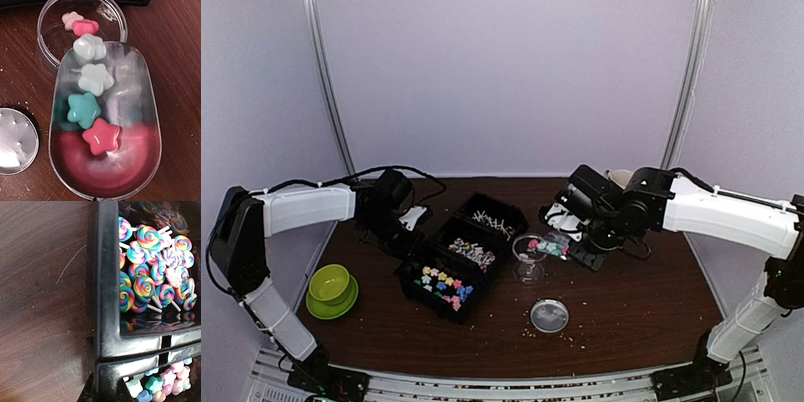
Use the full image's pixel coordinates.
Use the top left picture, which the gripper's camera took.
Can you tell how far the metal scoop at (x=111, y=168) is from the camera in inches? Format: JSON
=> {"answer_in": 3.8}
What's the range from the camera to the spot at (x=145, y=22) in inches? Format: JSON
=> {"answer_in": 11.6}
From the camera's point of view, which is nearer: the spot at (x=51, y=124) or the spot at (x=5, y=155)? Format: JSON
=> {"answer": "spot at (x=51, y=124)"}
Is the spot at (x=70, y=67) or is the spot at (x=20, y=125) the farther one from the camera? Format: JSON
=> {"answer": "spot at (x=20, y=125)"}
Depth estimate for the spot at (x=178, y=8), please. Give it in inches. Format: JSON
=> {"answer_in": 12.7}
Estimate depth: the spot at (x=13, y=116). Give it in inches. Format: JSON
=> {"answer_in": 8.8}
